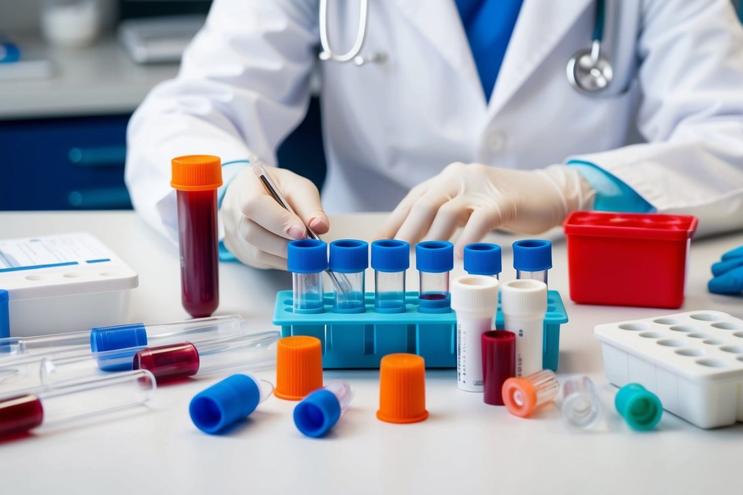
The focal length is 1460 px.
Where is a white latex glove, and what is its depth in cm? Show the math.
Position in the image: (487, 202)
Endpoints: (388, 217), (592, 188)
Size in pixels = sqrt((592 - 388)^2 + (217 - 188)^2) = 206 px
Real size: about 17.3 cm
Distance from the camera = focal length * real size / size in pixels = 1460 * 17.3 / 206 = 122.6 cm
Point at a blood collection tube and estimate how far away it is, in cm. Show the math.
Position in the image: (171, 359)
Endpoints: (40, 369), (274, 351)
Size in pixels = sqrt((274 - 40)^2 + (369 - 351)^2) = 235 px
Real size: about 15.9 cm
Distance from the camera = focal length * real size / size in pixels = 1460 * 15.9 / 235 = 98.8 cm
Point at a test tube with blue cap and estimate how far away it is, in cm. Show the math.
Position in the image: (433, 275)
Endpoints: (433, 313), (434, 241)
Size in pixels = sqrt((434 - 433)^2 + (313 - 241)^2) = 72 px
Real size: about 4.9 cm
Distance from the camera = focal length * real size / size in pixels = 1460 * 4.9 / 72 = 99.4 cm
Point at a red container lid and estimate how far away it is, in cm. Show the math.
Position in the image: (631, 225)
Endpoints: (564, 222), (695, 227)
Size in pixels = sqrt((695 - 564)^2 + (227 - 222)^2) = 131 px
Real size: about 10.0 cm
Distance from the camera = focal length * real size / size in pixels = 1460 * 10.0 / 131 = 111.5 cm
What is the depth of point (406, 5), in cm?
147.5
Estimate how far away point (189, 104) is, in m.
1.399
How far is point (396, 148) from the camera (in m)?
1.528
